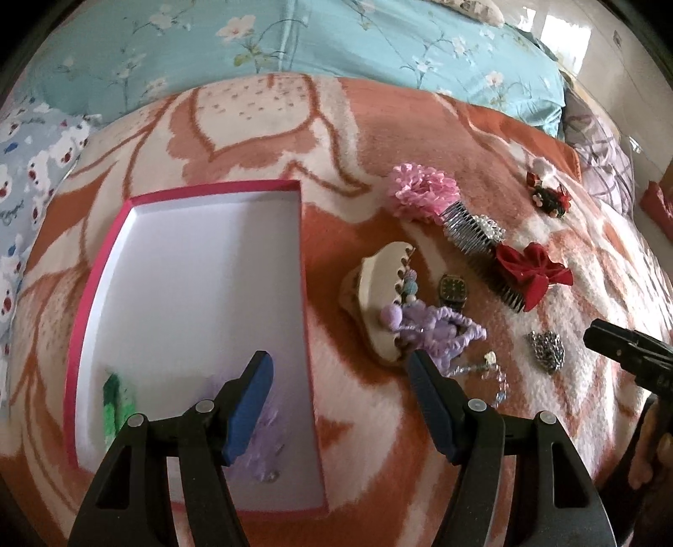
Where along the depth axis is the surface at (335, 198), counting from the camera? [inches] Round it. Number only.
11
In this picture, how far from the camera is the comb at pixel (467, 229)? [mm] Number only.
245
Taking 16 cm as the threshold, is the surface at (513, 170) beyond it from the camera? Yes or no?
Yes.
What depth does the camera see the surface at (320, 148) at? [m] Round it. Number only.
0.33
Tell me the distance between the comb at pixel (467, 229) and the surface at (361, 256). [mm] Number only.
116
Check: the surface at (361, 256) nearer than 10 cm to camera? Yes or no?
No.
